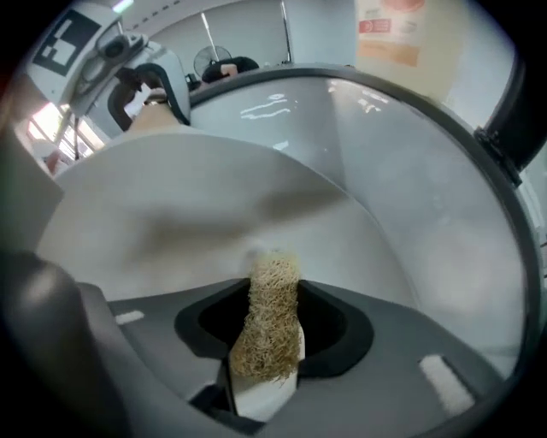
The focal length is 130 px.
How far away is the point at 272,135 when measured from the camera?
5.61 inches

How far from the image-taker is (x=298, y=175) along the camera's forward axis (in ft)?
0.457

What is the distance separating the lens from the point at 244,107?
139 mm

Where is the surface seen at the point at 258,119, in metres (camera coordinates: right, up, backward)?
(-0.023, 0.127, -0.142)

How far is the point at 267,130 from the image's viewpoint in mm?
143

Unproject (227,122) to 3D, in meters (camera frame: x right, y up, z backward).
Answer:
(-0.062, 0.121, -0.138)

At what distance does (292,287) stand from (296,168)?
11.9 centimetres

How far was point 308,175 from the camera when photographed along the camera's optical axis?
14.0 centimetres

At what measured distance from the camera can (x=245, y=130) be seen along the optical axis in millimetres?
141

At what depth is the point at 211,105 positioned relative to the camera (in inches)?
5.02

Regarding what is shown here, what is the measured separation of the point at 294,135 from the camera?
14.3 cm

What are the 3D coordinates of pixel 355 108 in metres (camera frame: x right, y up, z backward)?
(0.092, 0.127, -0.109)

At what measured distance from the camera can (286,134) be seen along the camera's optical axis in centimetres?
14.3
